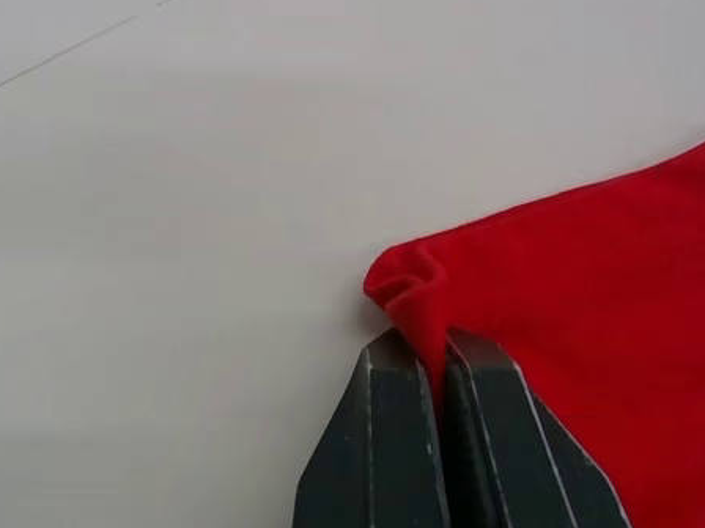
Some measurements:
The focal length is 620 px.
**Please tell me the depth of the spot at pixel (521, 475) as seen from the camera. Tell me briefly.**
Somewhere near 6.0 centimeters.

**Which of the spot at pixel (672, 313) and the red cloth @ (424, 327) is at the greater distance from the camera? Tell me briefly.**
Probably the spot at pixel (672, 313).

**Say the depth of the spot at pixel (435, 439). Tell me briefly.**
Around 6.4 centimeters.

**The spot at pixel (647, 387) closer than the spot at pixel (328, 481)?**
nope

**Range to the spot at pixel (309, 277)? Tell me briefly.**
The depth is 10.9 centimeters.

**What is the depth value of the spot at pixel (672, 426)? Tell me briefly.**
Approximately 9.3 centimeters.

